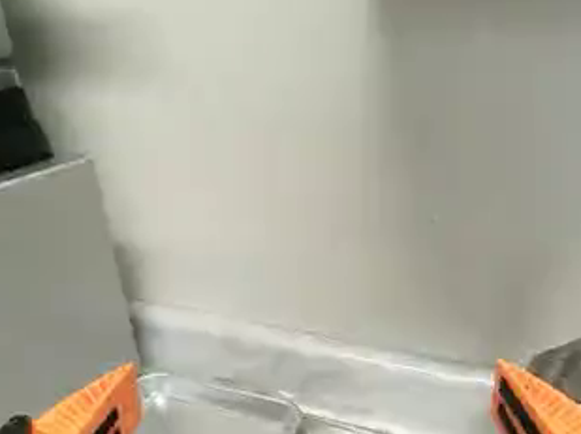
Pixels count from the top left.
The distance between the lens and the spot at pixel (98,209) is 498 millimeters.
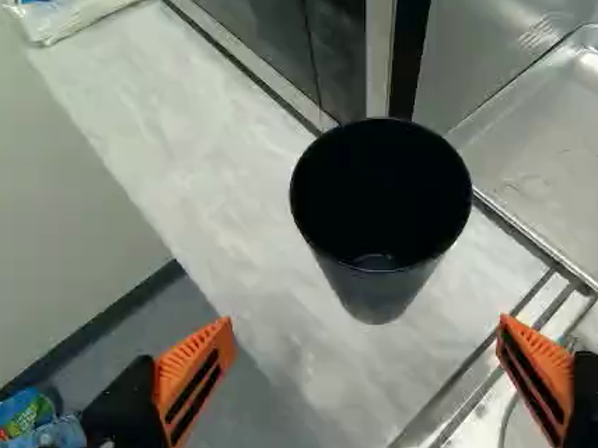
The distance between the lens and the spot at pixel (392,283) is 151 millimeters.
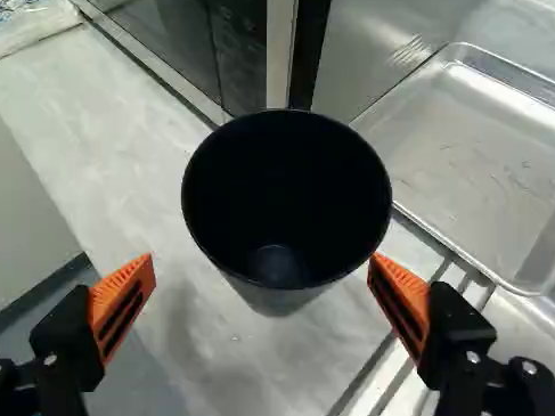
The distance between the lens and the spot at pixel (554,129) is 359 millimeters.
